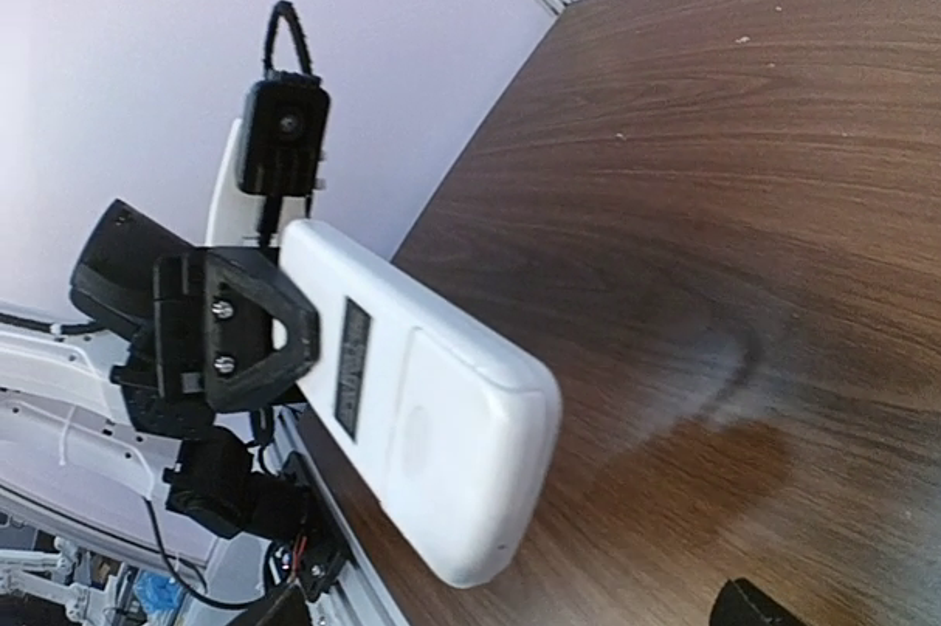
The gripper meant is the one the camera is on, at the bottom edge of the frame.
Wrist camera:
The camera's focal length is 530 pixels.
Prompt: How far in front of the tool tip does the white remote control at column 439, row 409 sit along the approach axis, ignoring sideways offset?
a: 2.7 cm
b: 5.3 cm
Response: a

Prompt: From what the wrist cam shows, up or down to be dead-on the white remote control at column 439, row 409?
a: down
b: up
Response: b

Prompt: Tell me whether the white remote control at column 439, row 409 sits left of the fingers.
a: Yes
b: No
Response: a

